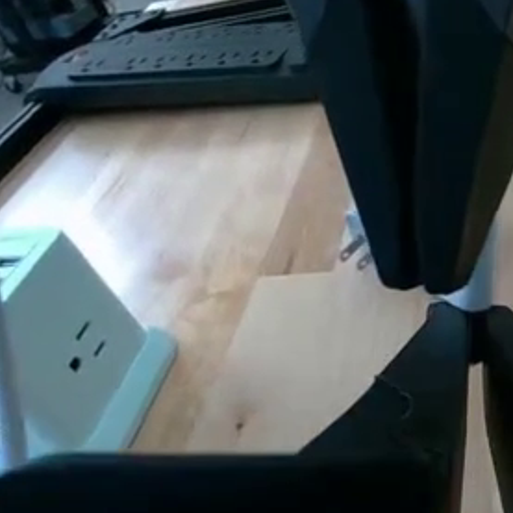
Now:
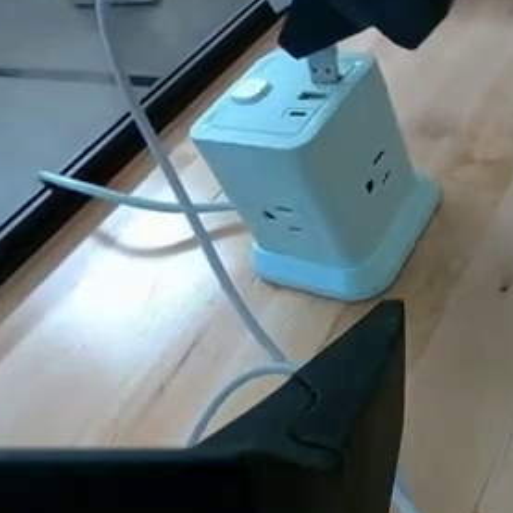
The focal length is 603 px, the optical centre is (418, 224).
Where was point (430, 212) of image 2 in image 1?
[167, 362]
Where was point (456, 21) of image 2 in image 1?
[187, 153]
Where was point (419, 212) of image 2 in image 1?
[149, 366]
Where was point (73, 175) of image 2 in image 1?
out of view
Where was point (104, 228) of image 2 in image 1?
out of view
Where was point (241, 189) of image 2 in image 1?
out of view
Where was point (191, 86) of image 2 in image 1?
out of view
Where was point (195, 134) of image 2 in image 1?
out of view
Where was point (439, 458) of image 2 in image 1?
out of view
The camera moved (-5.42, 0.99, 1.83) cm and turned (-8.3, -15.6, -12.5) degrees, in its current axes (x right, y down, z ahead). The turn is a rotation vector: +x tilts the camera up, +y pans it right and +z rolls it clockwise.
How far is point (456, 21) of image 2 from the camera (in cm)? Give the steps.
Same point in image 1: (187, 153)
Lens distortion: small
With the camera's turn undone = (187, 153) rotated by (8.3, 15.6, 12.5) degrees = (385, 39)
Shift in x = 385 - 456 = -71 px
Pixels from centre = 385 - 418 = -33 px
Depth = (focal length · move right - pixels from centre · move ahead) / shift = (603 · (-5.42) - (-33) · 1.83) / (-71) = (-3268.26 - (-60.39)) / (-71) = -3207.87 / (-71) = 45.2 cm
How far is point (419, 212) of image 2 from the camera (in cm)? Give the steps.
Same point in image 1: (149, 366)
Lens distortion: small
With the camera's turn undone = (149, 366) rotated by (8.3, 15.6, 12.5) degrees = (318, 230)
Shift in x = 318 - 419 = -101 px
Pixels from centre = 318 - 418 = -100 px
Depth = (focal length · move right - pixels from centre · move ahead) / shift = (603 · (-5.42) - (-100) · 1.83) / (-101) = (-3268.26 - (-183)) / (-101) = -3085.26 / (-101) = 30.5 cm
